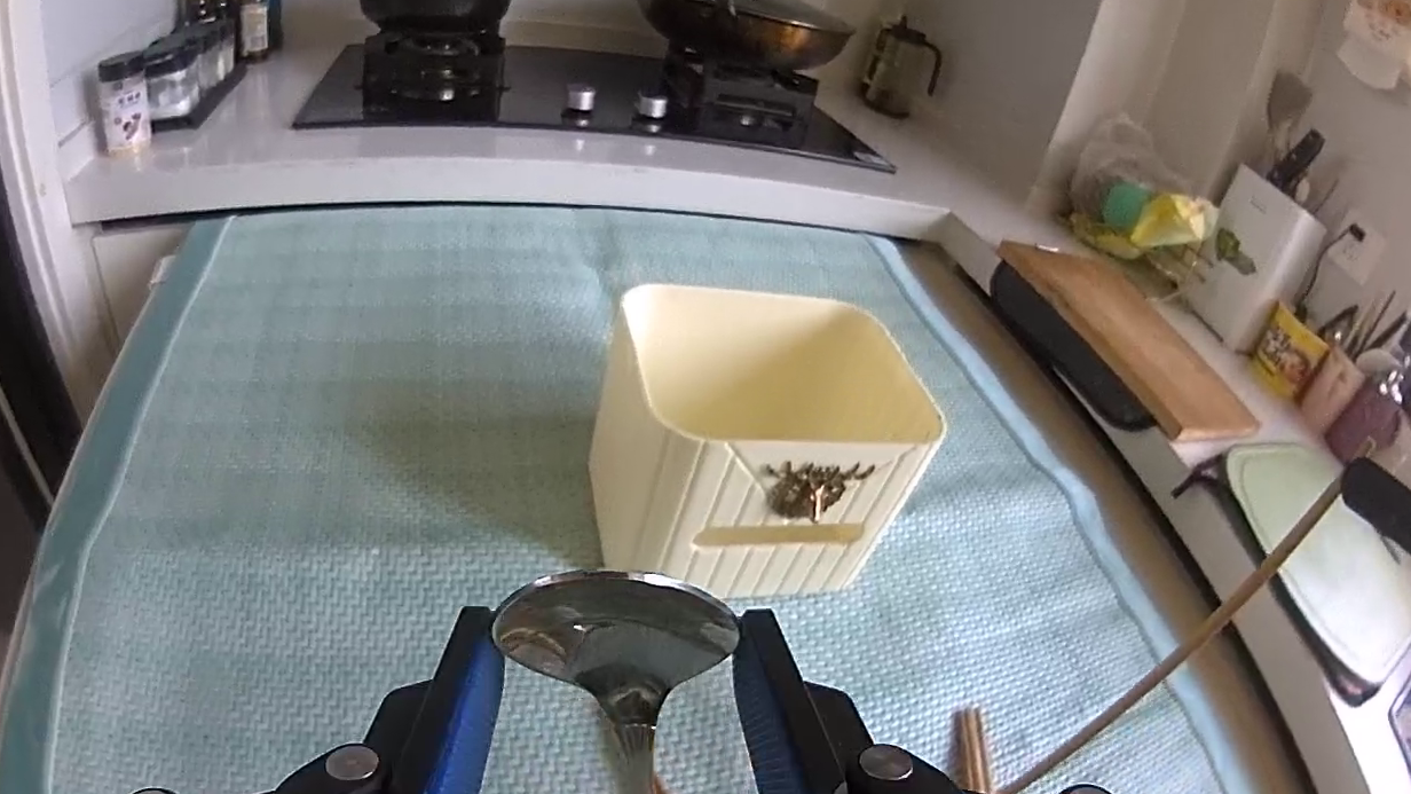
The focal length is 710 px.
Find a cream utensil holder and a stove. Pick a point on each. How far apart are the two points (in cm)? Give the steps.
Cream utensil holder: at (724, 410), depth ≈ 43.2 cm
Stove: at (393, 79), depth ≈ 76.1 cm
Difference in the image plane ≈ 55.1 cm
Depth difference = 76.1 − 43.2 = 32.9 cm
Distance = √(difference in the image plane² + depth difference²) = √(55.1² + 32.9²) = 64.2 cm
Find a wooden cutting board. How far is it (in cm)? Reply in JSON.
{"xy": [1189, 400], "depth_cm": 51.8}
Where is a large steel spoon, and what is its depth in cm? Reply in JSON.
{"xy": [622, 638], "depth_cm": 11.4}
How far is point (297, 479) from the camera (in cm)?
40.1
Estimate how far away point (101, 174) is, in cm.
55.7
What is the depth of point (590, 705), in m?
0.335
